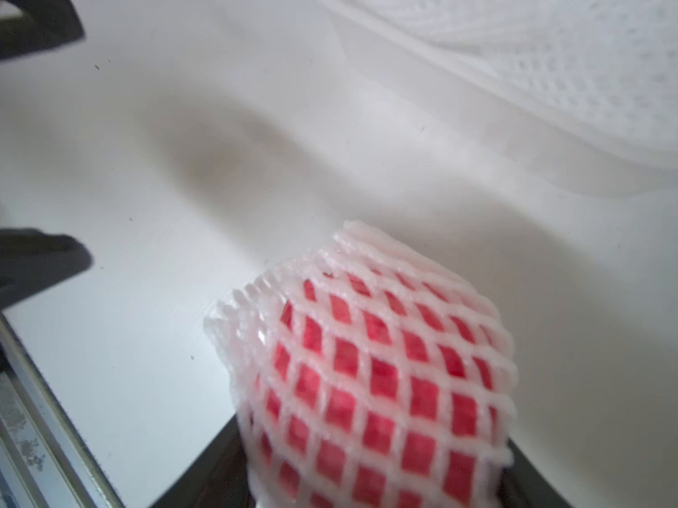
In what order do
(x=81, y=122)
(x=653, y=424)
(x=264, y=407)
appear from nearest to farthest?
(x=264, y=407) → (x=653, y=424) → (x=81, y=122)

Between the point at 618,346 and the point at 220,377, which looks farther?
the point at 220,377

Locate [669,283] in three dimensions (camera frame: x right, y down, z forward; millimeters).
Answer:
(174, 15, 138)

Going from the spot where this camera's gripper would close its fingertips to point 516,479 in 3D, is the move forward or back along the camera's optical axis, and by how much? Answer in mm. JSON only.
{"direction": "back", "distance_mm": 34}

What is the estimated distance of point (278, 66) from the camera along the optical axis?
228 millimetres

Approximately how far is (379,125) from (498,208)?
0.093m

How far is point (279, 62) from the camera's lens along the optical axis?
0.750 feet

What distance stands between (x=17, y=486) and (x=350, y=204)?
33.0 cm

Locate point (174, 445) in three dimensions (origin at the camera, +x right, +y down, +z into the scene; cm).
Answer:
(-11.5, 12.5, 21.0)

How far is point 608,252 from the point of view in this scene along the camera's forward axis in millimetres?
147

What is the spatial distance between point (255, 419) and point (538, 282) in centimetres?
15.8

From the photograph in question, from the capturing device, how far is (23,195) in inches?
11.54

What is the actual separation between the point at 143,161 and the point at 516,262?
29.7 centimetres

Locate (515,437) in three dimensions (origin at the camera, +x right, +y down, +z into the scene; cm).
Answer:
(9.6, 9.3, 15.1)

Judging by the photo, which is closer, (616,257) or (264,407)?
(264,407)

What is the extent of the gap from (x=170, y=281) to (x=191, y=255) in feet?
0.084

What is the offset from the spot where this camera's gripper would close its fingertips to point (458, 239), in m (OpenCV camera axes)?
(0.067, -0.057, 0.074)

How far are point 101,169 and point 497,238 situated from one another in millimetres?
330

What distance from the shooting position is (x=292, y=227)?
0.663ft

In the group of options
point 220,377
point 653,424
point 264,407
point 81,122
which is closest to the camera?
point 264,407

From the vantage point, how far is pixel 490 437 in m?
0.070

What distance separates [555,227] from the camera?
0.511 feet

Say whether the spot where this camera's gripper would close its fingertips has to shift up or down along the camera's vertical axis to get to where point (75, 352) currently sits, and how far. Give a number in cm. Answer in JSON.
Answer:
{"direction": "down", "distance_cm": 2.7}

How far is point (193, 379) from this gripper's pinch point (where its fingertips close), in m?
0.164

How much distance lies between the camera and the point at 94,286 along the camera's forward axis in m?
0.252

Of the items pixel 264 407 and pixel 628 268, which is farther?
pixel 628 268

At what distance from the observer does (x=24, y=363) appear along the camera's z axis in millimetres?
267
